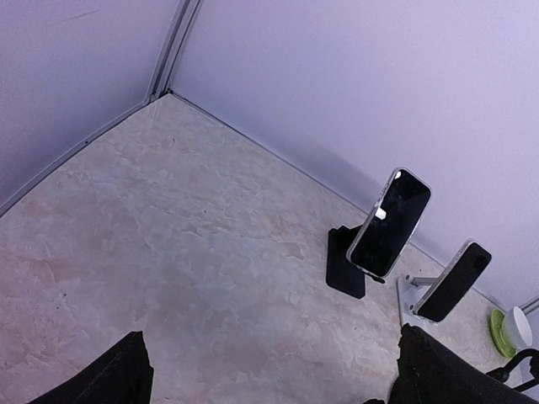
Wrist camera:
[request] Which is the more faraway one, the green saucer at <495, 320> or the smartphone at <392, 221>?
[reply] the green saucer
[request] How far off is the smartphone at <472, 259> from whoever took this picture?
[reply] around 14.9 inches
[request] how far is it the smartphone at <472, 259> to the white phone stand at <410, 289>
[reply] around 5.5 inches
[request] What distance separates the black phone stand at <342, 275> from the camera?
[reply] around 17.0 inches
